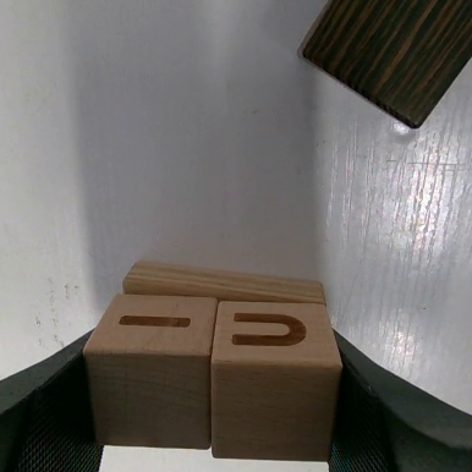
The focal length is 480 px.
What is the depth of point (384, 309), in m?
0.151
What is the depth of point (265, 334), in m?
0.119
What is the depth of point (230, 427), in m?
0.116
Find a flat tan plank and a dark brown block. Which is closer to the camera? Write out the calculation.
Flat tan plank: at (223, 284), depth ≈ 14.3 cm
Dark brown block: at (409, 34), depth ≈ 9.3 cm
Comparison: 9.3 < 14.3
Closer: dark brown block
